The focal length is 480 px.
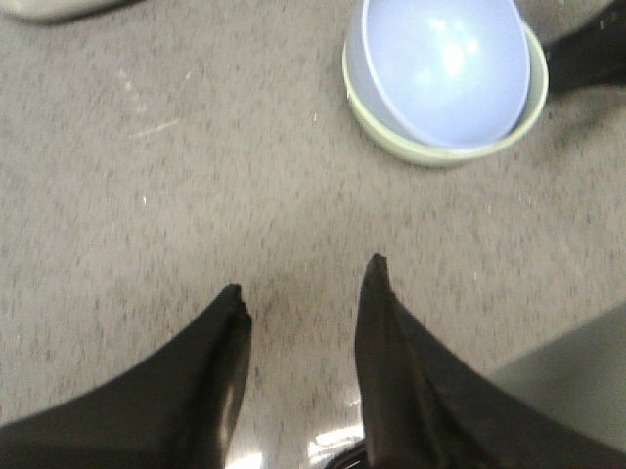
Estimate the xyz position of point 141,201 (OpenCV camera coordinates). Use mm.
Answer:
(-119, -8, 332)

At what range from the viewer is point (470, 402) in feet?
0.239

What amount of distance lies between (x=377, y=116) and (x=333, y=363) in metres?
0.157

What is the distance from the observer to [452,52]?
0.350 meters

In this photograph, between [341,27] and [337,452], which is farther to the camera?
[341,27]

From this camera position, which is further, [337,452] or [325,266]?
[325,266]

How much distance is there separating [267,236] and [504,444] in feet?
0.894

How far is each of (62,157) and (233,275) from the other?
149 millimetres

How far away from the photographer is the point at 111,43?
37.2cm

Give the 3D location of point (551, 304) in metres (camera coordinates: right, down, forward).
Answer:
(0.158, 0.061, 0.323)

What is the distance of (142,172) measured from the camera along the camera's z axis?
0.339 metres

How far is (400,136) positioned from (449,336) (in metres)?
0.133

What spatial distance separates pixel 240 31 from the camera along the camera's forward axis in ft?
1.249

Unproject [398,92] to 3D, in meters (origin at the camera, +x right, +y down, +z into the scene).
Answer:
(0.060, -0.085, 0.339)

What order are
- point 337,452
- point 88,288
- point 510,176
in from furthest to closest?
point 510,176
point 88,288
point 337,452

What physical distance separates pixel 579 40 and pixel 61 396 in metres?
0.393

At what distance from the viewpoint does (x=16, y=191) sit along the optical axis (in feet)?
1.084

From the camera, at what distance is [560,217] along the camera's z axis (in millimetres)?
343

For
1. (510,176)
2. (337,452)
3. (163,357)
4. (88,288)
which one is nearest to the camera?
(163,357)

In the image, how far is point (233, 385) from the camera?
0.102 meters

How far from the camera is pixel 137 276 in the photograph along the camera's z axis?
12.43 inches

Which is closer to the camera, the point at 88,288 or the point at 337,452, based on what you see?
the point at 337,452

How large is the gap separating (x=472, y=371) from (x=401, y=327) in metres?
0.018
